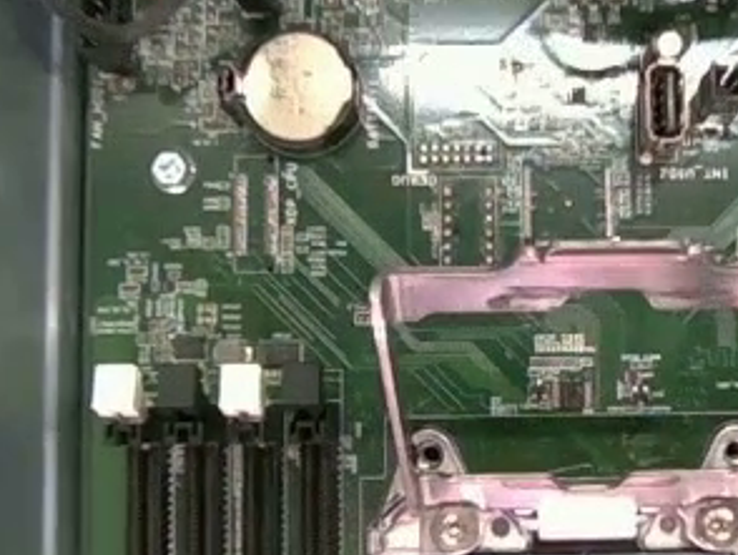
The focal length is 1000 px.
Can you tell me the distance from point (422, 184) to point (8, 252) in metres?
0.07

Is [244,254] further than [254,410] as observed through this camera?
Yes

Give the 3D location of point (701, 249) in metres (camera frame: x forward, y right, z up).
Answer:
(0.175, 0.060, 0.005)

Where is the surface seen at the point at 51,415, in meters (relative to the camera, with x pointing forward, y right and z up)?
(0.181, -0.054, -0.024)

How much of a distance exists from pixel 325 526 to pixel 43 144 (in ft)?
0.27

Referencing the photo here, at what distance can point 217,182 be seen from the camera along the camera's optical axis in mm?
190

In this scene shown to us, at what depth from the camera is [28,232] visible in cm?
17.8

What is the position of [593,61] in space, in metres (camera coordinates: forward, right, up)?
(0.183, 0.042, 0.040)

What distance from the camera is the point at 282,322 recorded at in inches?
7.29

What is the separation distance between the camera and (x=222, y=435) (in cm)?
17.9

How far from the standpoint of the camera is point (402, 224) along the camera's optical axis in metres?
0.18

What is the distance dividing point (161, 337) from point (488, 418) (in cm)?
6.1

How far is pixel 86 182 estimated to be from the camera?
0.634 feet

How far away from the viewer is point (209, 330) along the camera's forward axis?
0.613 ft

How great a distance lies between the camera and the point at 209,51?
19.3cm

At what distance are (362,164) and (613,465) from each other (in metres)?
0.07

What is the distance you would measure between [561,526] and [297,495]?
0.153 ft

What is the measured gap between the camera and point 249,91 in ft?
0.60

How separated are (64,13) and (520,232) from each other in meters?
0.08

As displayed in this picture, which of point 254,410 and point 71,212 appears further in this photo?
point 71,212

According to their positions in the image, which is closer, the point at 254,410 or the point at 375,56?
the point at 254,410
